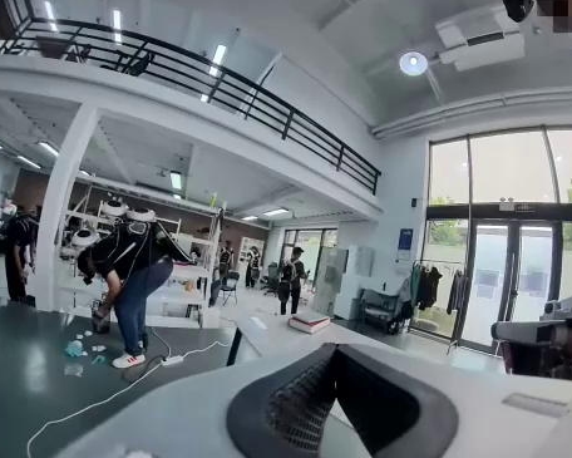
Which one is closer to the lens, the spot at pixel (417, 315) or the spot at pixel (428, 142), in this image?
Out of the spot at pixel (417, 315) and the spot at pixel (428, 142), closest to the camera is the spot at pixel (417, 315).

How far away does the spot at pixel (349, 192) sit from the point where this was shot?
The spot at pixel (349, 192) appears at a camera distance of 3.56 metres.

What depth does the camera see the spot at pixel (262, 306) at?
The distance from the camera to the spot at pixel (262, 306) comes out to 4.59 metres.

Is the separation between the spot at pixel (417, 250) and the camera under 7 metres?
Yes

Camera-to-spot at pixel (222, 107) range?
Looking through the camera, the spot at pixel (222, 107) is about 2.91 metres away.

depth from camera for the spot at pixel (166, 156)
The camera sees the spot at pixel (166, 156) at a depth of 3.55 metres.

